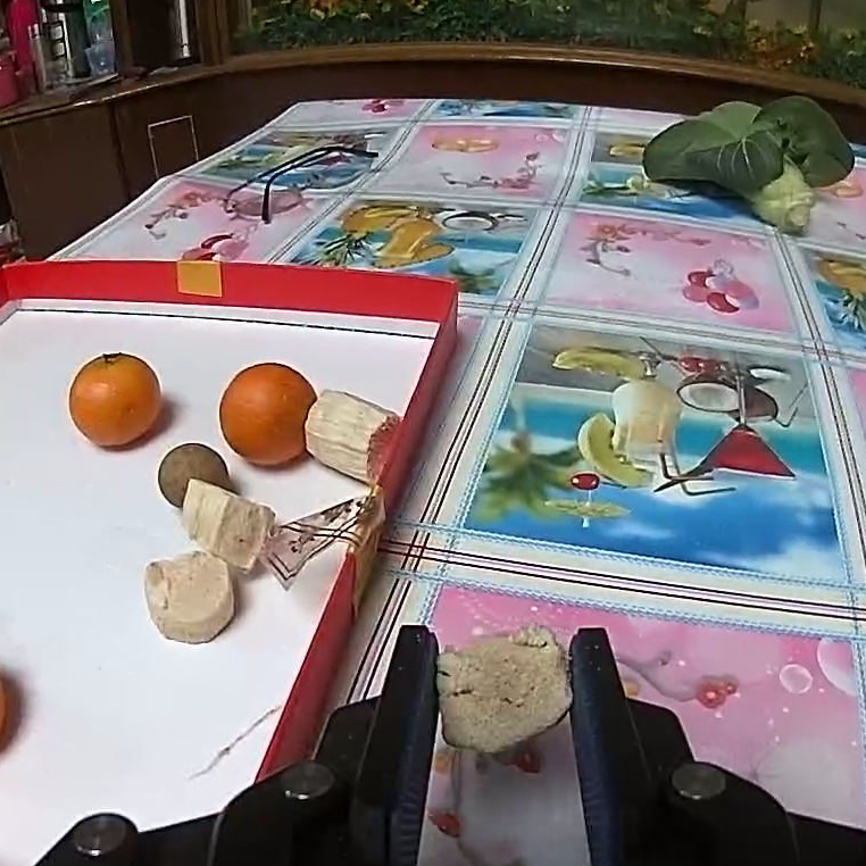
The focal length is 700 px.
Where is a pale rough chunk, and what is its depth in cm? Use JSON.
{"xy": [500, 690], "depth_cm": 11.5}
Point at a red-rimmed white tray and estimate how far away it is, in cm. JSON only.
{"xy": [40, 531], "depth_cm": 20.0}
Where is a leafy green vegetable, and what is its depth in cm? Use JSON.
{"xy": [772, 156], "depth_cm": 39.8}
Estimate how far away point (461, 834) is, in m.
0.144
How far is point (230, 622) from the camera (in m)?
0.183
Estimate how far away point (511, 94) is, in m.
1.167
